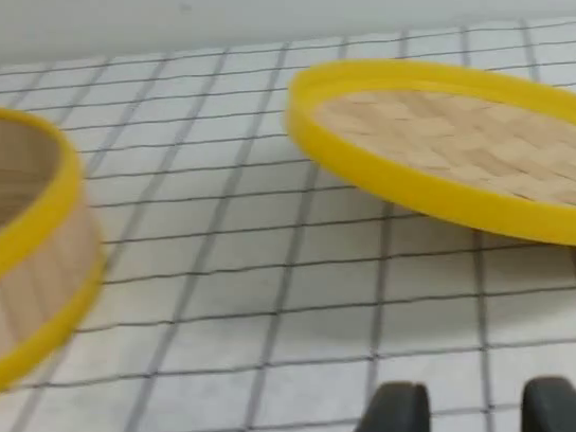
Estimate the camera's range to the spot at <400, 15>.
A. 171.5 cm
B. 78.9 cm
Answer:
B. 78.9 cm
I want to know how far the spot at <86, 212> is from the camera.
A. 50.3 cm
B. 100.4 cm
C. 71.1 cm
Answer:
A. 50.3 cm
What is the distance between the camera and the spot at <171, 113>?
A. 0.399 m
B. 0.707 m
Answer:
B. 0.707 m
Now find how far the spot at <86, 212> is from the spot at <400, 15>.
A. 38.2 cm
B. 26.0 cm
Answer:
A. 38.2 cm
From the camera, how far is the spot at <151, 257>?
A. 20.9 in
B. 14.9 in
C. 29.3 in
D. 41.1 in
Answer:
A. 20.9 in
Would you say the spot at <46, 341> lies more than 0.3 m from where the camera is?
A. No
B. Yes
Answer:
B. Yes
